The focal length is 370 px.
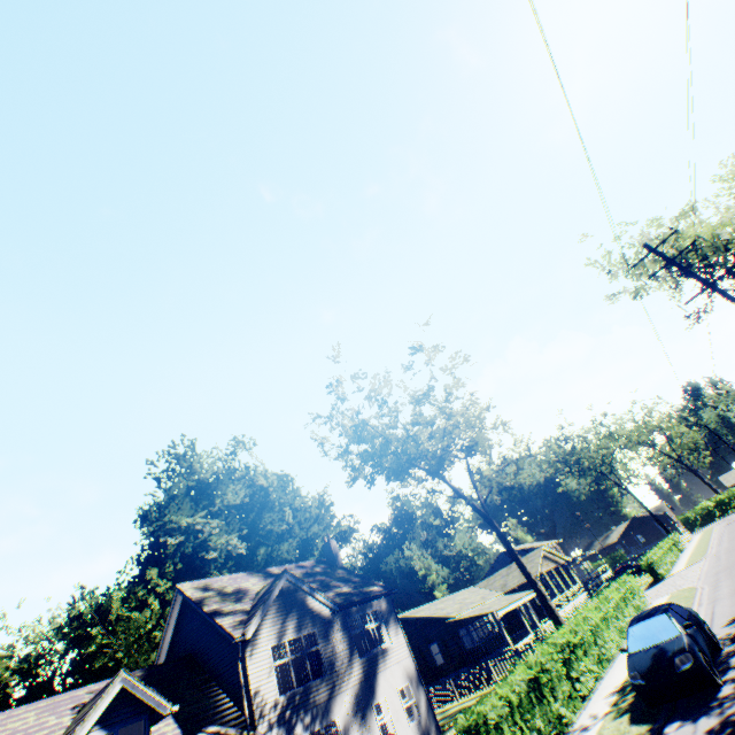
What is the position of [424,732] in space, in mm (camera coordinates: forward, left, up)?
(18922, -2927, -18774)

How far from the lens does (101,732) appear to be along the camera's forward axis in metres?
12.1

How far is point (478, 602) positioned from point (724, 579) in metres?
20.8

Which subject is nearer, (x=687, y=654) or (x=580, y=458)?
(x=687, y=654)

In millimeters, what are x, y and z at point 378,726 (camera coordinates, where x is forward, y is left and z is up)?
(17641, -524, -17227)

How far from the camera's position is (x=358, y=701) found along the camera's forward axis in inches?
704

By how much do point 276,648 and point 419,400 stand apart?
17.0 meters

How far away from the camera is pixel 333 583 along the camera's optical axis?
77.1ft

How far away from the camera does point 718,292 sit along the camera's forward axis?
44.5 feet

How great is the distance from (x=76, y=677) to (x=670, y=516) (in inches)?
4001

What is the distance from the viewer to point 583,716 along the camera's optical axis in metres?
11.6

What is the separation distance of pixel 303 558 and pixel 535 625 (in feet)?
117

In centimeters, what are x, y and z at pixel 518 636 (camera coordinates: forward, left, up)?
(3716, -1527, -2723)

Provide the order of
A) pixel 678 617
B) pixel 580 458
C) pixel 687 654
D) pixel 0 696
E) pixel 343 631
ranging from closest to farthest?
pixel 687 654 → pixel 678 617 → pixel 343 631 → pixel 0 696 → pixel 580 458

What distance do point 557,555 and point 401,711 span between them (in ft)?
108

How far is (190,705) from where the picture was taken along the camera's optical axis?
1552cm

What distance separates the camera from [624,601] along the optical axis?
21.2 metres

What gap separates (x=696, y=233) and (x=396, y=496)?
28993 millimetres

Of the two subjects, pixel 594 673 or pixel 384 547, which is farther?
pixel 384 547

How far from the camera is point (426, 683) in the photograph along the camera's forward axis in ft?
106

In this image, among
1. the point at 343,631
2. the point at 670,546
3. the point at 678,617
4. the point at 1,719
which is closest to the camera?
the point at 678,617

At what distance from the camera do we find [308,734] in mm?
15602

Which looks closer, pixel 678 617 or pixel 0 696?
pixel 678 617
